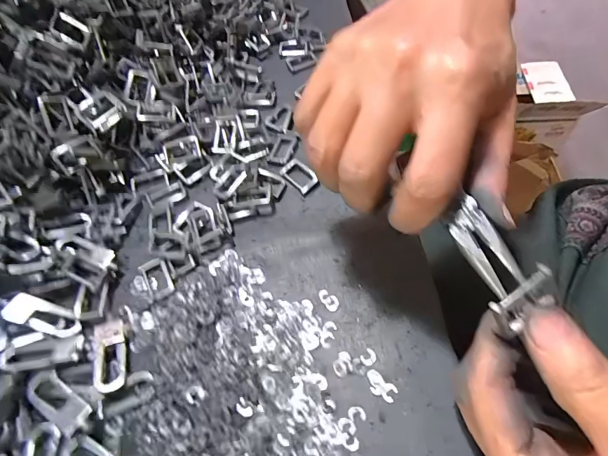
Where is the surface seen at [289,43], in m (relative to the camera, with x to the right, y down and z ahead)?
(-0.011, -0.165, 0.360)

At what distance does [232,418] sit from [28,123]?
220 mm

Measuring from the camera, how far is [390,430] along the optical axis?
7.42 inches

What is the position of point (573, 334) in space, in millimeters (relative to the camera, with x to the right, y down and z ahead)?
(93, 37, 130)

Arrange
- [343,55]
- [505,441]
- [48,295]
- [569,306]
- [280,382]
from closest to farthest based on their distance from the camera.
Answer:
[505,441] < [343,55] < [280,382] < [48,295] < [569,306]

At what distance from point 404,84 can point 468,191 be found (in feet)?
0.167

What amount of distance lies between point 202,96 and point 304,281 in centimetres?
17.9

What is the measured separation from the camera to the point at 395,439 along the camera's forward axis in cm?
18.6

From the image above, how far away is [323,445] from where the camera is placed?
0.613 feet

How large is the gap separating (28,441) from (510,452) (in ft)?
0.704

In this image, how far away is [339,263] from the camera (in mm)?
239

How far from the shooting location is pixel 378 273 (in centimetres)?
23.2

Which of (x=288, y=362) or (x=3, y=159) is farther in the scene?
(x=3, y=159)

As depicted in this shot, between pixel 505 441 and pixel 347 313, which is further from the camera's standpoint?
pixel 347 313

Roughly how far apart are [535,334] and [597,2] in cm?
196.4

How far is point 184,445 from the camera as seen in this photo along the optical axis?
0.185m

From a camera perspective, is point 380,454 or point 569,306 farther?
point 569,306

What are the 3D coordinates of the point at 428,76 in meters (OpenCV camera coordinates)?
(0.047, -0.057, 0.146)

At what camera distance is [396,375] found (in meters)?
0.201

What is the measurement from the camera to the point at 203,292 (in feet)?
0.774

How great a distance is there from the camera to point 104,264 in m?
0.251

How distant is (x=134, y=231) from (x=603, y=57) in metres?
2.024

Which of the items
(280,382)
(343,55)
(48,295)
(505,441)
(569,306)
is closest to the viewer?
(505,441)
